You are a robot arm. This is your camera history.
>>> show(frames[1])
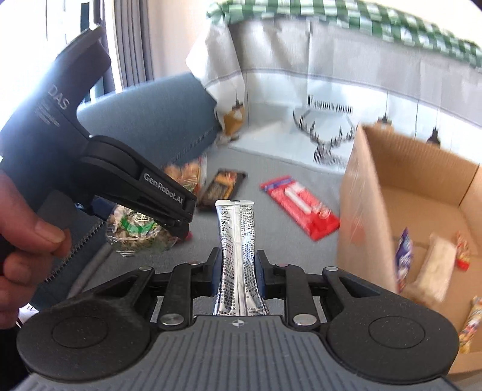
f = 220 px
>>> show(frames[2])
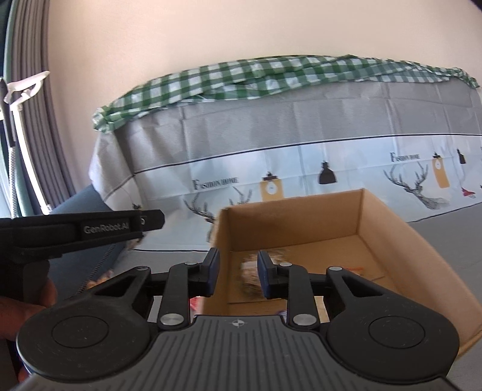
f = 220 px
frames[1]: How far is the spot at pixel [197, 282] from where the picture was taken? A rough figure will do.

9 cm

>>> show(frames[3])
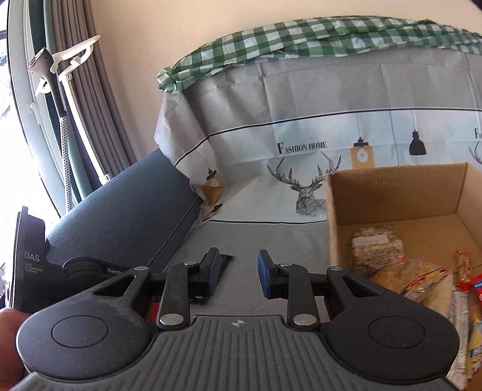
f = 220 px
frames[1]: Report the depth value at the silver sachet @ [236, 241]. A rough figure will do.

12 cm

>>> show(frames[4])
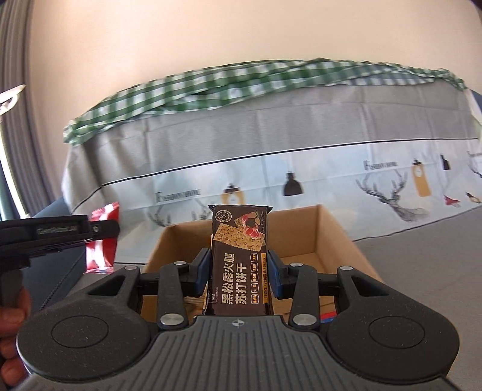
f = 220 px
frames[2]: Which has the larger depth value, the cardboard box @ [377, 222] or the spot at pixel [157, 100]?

The spot at pixel [157, 100]

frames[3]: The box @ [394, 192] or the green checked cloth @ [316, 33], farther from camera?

The green checked cloth

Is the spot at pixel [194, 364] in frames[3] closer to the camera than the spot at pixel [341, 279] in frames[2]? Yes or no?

Yes

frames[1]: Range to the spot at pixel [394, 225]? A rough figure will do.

27 cm

